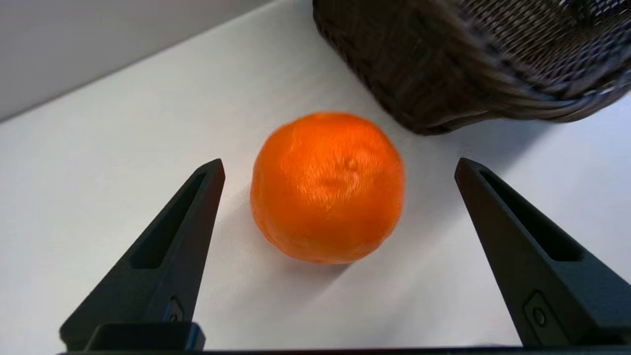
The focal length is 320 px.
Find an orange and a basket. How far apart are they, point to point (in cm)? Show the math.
Orange: pixel (329, 179), depth ≈ 13.0 cm
Basket: pixel (461, 62), depth ≈ 13.2 cm
Difference in the image plane ≈ 7.3 cm
Depth difference = 13.2 - 13.0 = 0.2 cm
Straight-line distance = √(difference in the image plane² + depth difference²) = √(7.3² + 0.2²) = 7.3 cm
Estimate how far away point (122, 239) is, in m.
0.17
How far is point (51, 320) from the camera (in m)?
0.15
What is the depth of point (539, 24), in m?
0.28
